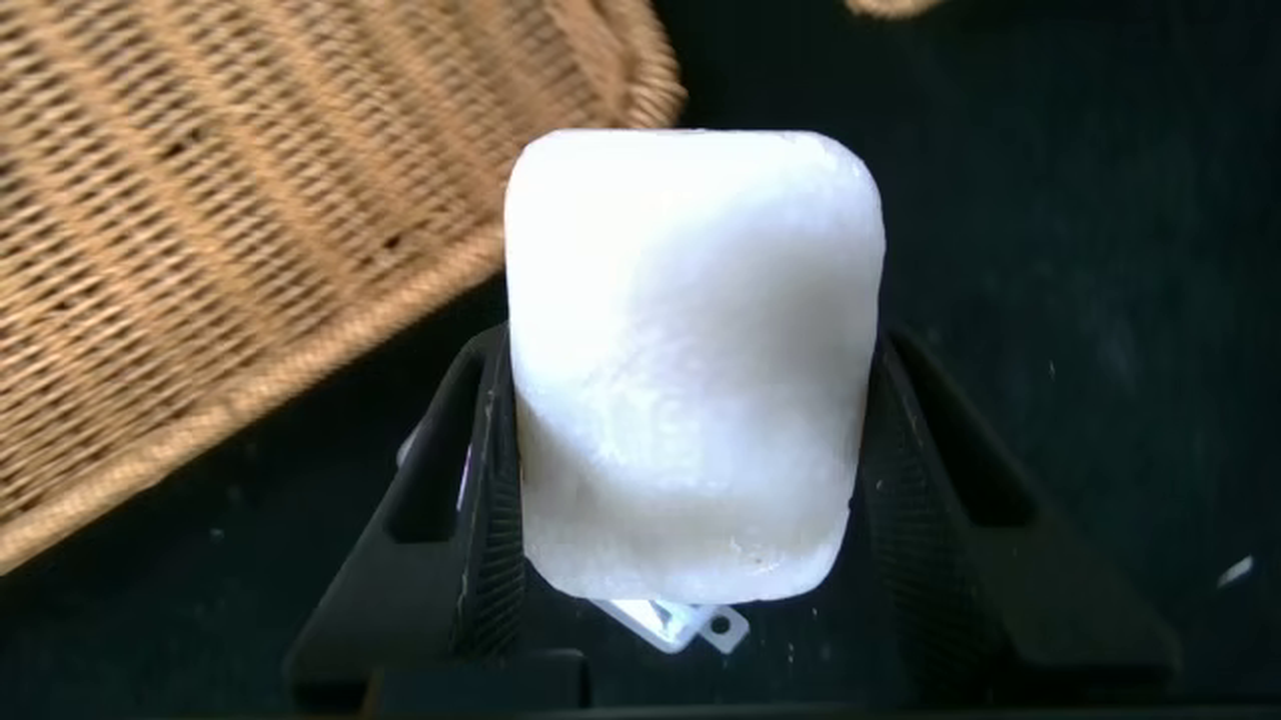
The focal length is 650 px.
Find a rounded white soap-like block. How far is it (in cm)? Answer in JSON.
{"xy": [695, 239], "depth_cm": 9.9}
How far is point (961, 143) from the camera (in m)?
0.238
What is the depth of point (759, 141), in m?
0.102
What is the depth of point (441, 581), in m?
0.077
